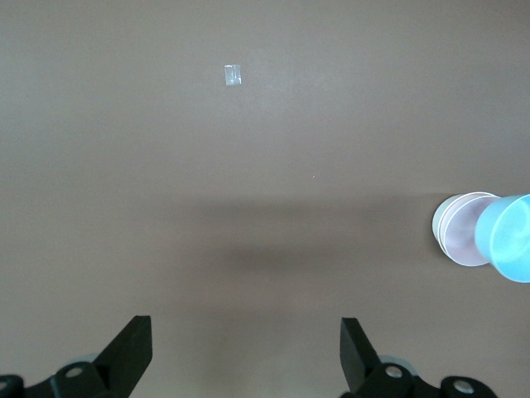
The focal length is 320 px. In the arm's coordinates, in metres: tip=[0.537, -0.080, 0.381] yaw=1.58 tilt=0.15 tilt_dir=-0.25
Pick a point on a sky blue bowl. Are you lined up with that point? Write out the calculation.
Sky blue bowl: at (492, 240)
Spot straight below the gripper: (269, 186)
Gap right in the picture ≈ 0.274 m
Gap up in the picture ≈ -0.041 m
Picture right, in the arm's axes = (cos(yaw), sin(yaw)) = (cos(1.58), sin(1.58)) = (-0.009, 1.000)
Picture up, in the arm's axes = (-sin(yaw), cos(yaw)) = (-1.000, -0.009)
Move = gap right × picture right + gap up × picture up = 0.274 × (-0.009, 1.000) + (-0.041) × (-1.000, -0.009) = (0.039, 0.274) m
Goal = tip + move = (0.537, -0.080) + (0.039, 0.274) = (0.576, 0.194) m
Length of the move = √(0.039² + 0.274²) = 0.277 m
Lined up (within 0.02 m)? 0.277 ≥ 0.02, so no
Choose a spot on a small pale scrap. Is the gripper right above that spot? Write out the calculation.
Small pale scrap: at (233, 70)
Spot straight below the gripper: (269, 186)
Gap right in the picture ≈ -0.054 m
Gap up in the picture ≈ 0.186 m
Picture right, in the arm's axes = (cos(yaw), sin(yaw)) = (cos(1.58), sin(1.58)) = (-0.009, 1.000)
Picture up, in the arm's axes = (-sin(yaw), cos(yaw)) = (-1.000, -0.009)
Move = gap right × picture right + gap up × picture up = -0.054 × (-0.009, 1.000) + 0.186 × (-1.000, -0.009) = (-0.186, -0.056) m
Goal = tip + move = (0.537, -0.080) + (-0.186, -0.056) = (0.351, -0.136) m
Length of the move = √((-0.186)² + (-0.056)²) = 0.194 m
Lined up (within 0.02 m)? 0.194 ≥ 0.02, so no
